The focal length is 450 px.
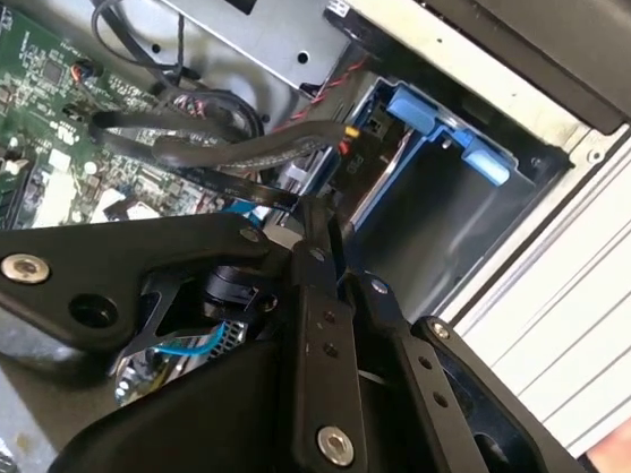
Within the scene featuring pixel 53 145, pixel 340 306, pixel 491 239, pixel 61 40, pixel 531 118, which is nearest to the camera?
pixel 340 306

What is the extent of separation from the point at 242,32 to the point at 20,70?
18.4cm

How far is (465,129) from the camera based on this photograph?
16.0 cm

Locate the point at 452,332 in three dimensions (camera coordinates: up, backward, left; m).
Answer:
(-0.026, -0.121, -0.037)

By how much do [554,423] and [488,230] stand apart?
1.009 ft

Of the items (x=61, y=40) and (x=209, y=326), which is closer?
(x=209, y=326)

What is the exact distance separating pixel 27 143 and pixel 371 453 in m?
0.326

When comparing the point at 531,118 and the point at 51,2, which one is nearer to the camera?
the point at 531,118

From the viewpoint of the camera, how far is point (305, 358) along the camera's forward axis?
79 millimetres

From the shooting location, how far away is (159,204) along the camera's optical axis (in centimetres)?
31.6

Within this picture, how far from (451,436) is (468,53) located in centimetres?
10.6

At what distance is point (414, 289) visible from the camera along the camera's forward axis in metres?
0.209

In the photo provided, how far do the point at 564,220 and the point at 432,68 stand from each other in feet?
0.736

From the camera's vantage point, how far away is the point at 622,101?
132 mm

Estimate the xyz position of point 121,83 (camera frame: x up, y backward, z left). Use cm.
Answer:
(9.9, -28.7, 12.5)

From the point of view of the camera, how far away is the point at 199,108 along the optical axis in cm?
28.4

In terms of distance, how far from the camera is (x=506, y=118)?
0.499 feet

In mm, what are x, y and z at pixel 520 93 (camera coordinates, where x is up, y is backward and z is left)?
(43, -135, -61)

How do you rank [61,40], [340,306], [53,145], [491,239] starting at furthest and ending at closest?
[53,145] > [61,40] > [491,239] > [340,306]

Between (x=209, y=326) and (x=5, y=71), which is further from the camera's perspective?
(x=5, y=71)

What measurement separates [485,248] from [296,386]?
4.78 inches

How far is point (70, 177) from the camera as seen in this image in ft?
1.025

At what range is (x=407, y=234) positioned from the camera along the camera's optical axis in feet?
0.827
